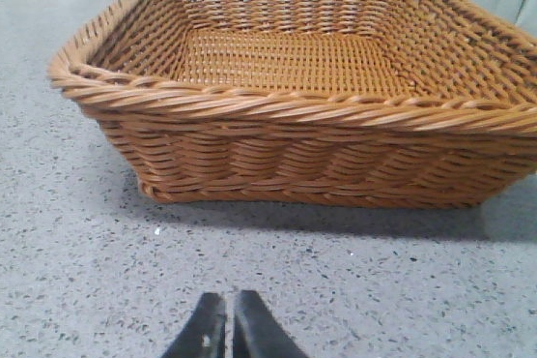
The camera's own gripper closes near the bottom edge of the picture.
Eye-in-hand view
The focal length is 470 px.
Along the approach vector, what's the offset from the TCP to the brown wicker basket at pixel 305,127? Give it in cm. Return JSON. Answer: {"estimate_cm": 8.6}
Is the robot's tool lined up with the brown wicker basket at pixel 305,127, allowing 3 centimeters of error? Return JSON. Answer: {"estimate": false}
